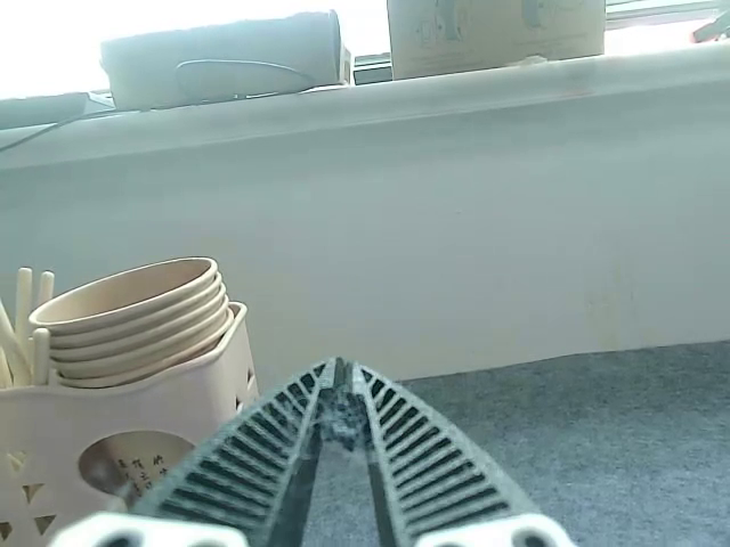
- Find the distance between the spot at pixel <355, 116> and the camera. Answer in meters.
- approx. 0.410m
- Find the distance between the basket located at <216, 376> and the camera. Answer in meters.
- approx. 0.204m
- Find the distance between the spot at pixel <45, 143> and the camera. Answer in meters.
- approx. 0.406m
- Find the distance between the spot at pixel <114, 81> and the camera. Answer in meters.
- approx. 0.402m
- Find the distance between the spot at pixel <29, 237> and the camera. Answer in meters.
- approx. 0.453m
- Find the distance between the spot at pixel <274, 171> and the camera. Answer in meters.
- approx. 0.441m
